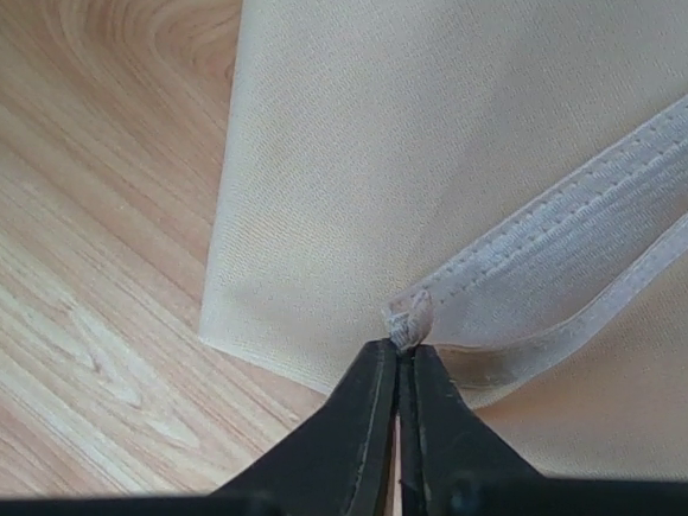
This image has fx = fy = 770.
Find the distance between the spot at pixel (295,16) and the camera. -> 160 millimeters
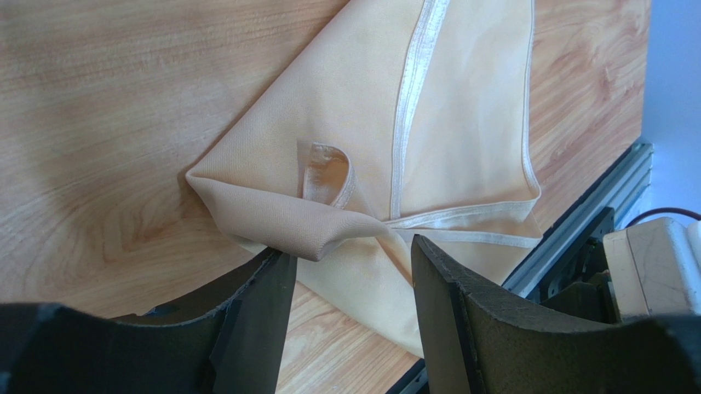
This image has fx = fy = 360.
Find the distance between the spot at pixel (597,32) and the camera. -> 373 millimeters
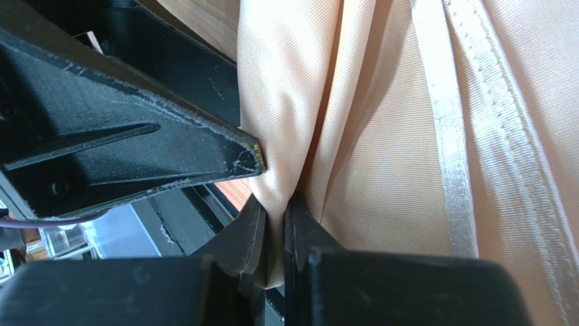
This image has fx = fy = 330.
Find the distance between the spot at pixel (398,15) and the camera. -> 97 millimeters
